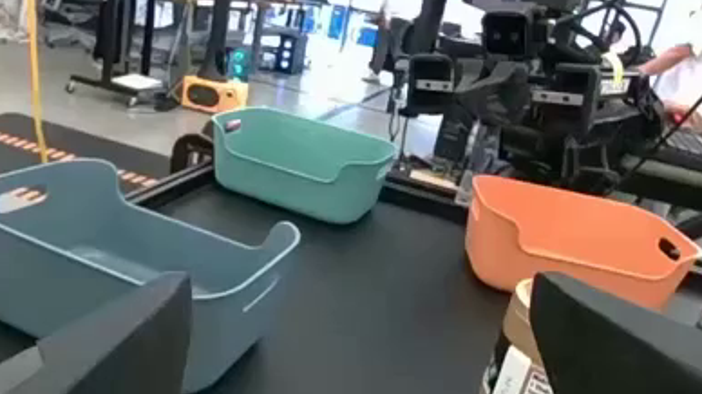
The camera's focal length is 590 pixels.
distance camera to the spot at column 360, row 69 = 482cm
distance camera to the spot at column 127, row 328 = 8cm
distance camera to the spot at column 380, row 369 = 41cm
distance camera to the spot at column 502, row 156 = 76cm
